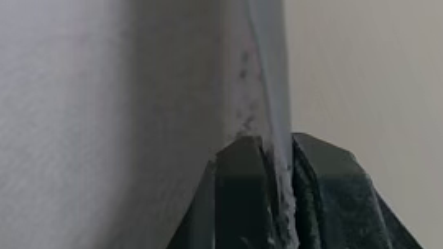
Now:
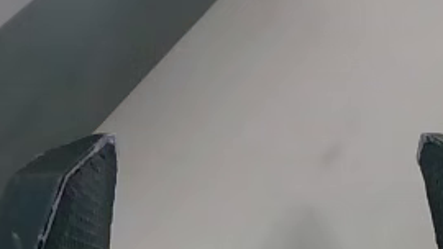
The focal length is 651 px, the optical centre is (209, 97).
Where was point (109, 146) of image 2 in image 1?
on the gripper
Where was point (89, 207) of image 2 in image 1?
on the gripper
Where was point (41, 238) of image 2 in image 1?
on the gripper
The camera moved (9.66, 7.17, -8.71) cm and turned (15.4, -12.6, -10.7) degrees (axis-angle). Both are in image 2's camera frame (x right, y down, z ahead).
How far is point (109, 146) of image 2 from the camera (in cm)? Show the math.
In image 1: it moves with the camera, so can't triangulate
Depth ≈ 10.8 cm
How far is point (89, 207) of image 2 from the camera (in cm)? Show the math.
In image 1: it moves with the camera, so can't triangulate
Depth ≈ 9.2 cm
